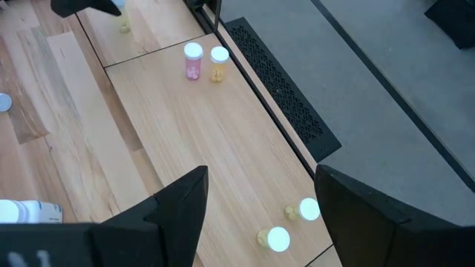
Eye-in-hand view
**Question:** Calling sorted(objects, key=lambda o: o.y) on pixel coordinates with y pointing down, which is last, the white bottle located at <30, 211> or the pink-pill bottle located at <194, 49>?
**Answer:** The white bottle.

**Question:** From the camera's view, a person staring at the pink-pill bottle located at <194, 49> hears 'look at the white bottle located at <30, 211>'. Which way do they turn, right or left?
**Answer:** Left.

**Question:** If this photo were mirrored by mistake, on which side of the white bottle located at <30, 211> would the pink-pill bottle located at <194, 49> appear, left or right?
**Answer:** Left.

